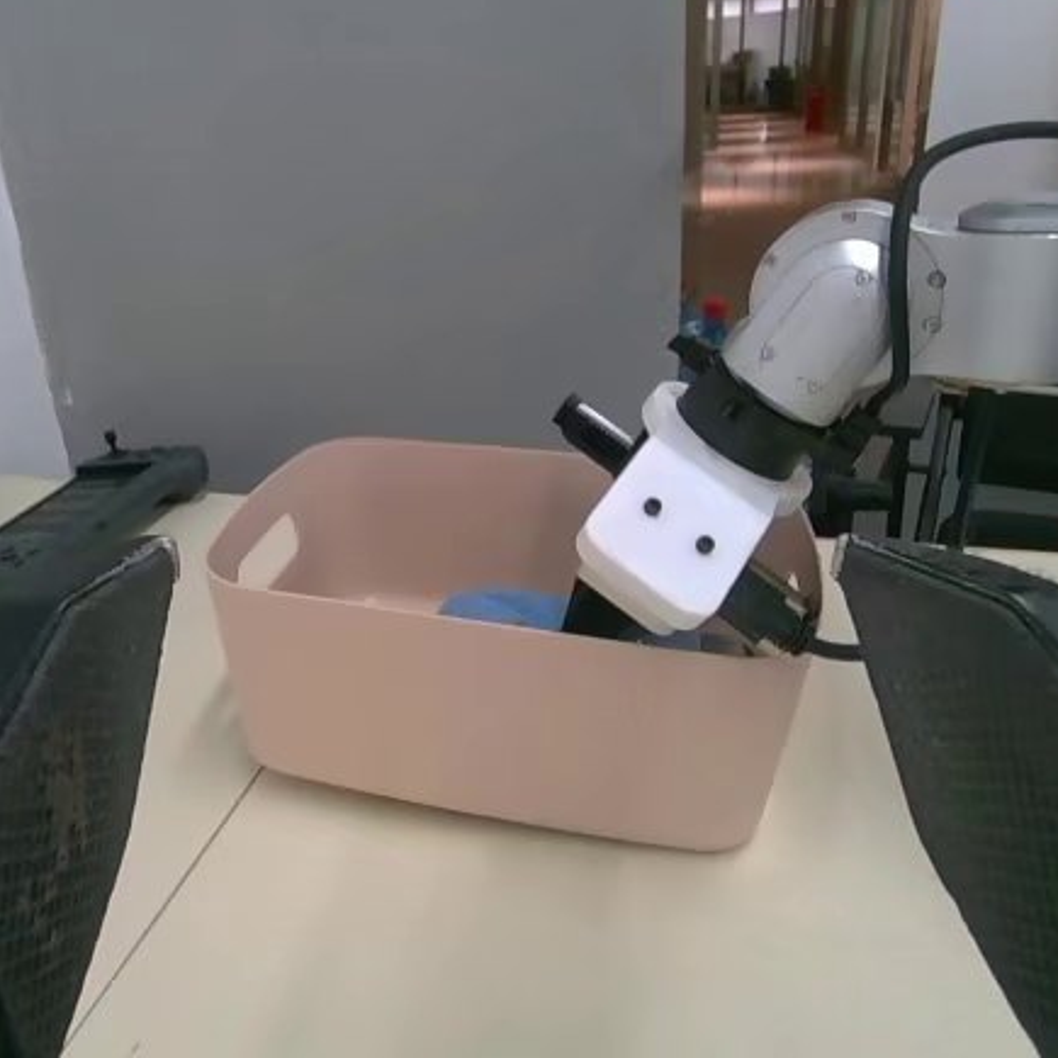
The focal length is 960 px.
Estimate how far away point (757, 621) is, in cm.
31.0
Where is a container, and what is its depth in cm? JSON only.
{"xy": [387, 553], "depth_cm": 53.4}
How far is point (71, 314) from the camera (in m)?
0.84
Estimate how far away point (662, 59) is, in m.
0.65
